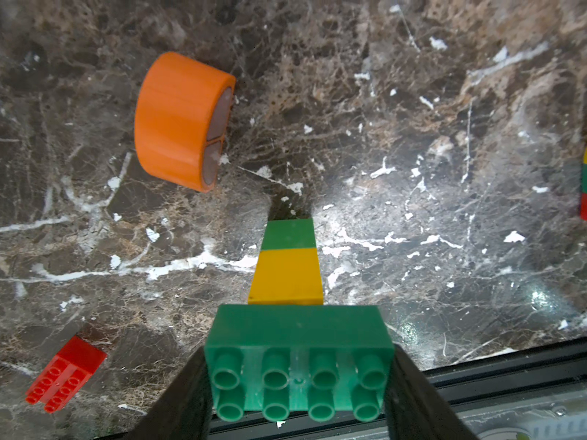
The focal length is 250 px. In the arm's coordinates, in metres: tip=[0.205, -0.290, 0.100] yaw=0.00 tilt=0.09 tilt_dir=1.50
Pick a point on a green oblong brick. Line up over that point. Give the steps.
Green oblong brick: at (288, 234)
Going straight down, the gripper lands at: (296, 360)
Error right in the picture ≈ -0.005 m
Error up in the picture ≈ 0.020 m
Picture right, in the arm's axes = (cos(yaw), sin(yaw)) = (cos(0.00), sin(0.00)) = (1.000, 0.000)
Picture up, in the arm's axes = (-sin(yaw), cos(yaw)) = (0.000, 1.000)
Move = error right × picture right + error up × picture up = -0.005 × (1.000, 0.000) + 0.020 × (0.000, 1.000) = (-0.005, 0.020) m
Goal = tip + move = (0.205, -0.290) + (-0.005, 0.020) = (0.200, -0.270) m
Length of the move = √((-0.005)² + 0.020²) = 0.021 m
Lined up already (within 0.02 m)? 0.021 ≥ 0.02, so no
